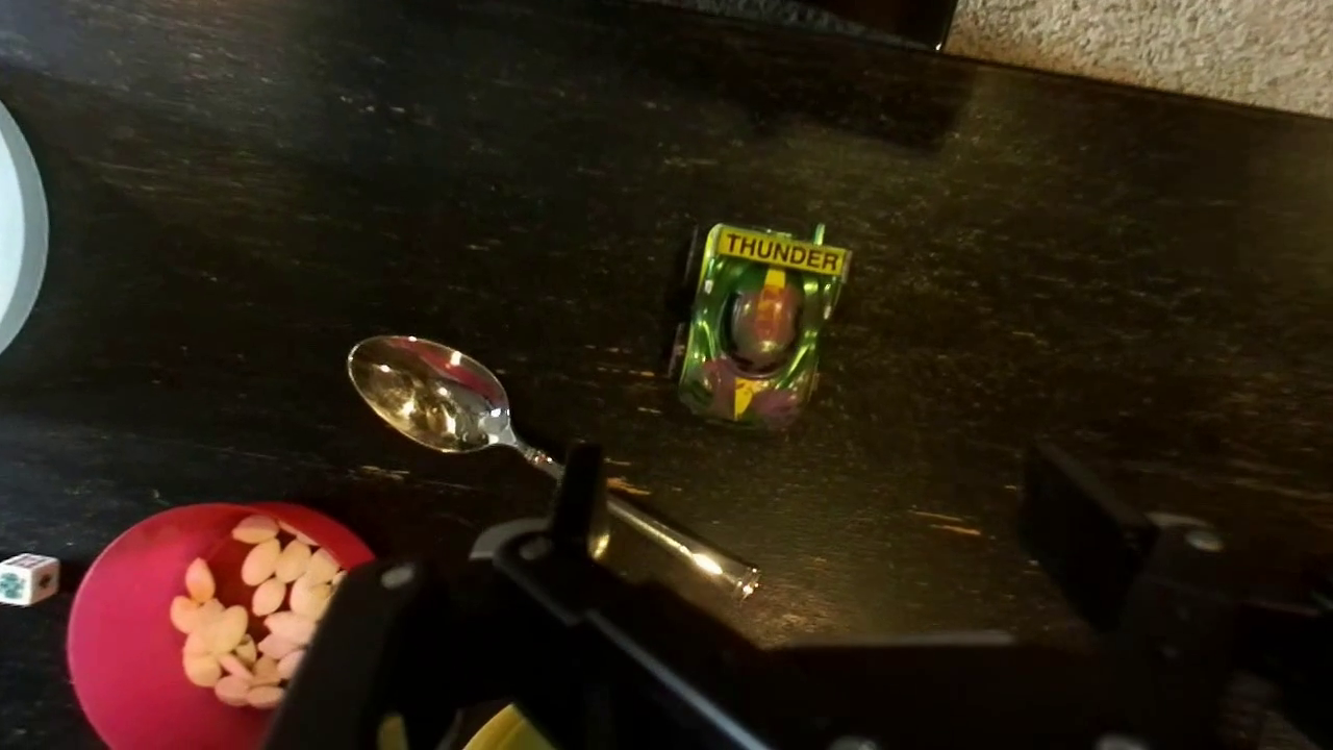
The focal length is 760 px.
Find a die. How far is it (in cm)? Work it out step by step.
Location: (28, 578)
Edge pixels: (30, 553), (30, 605)
Size in the image = 605 - 553 = 52 px
Physical size ≈ 2.2 cm
Depth = focal length * physical size / size in the image = 760 * 2.2 / 52 = 32.2 cm
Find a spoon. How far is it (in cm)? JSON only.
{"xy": [427, 395], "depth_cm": 31.3}
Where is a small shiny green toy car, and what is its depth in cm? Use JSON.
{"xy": [758, 322], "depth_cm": 28.2}
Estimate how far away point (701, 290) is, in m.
0.296
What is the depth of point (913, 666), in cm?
9.4
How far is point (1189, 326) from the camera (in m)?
0.327
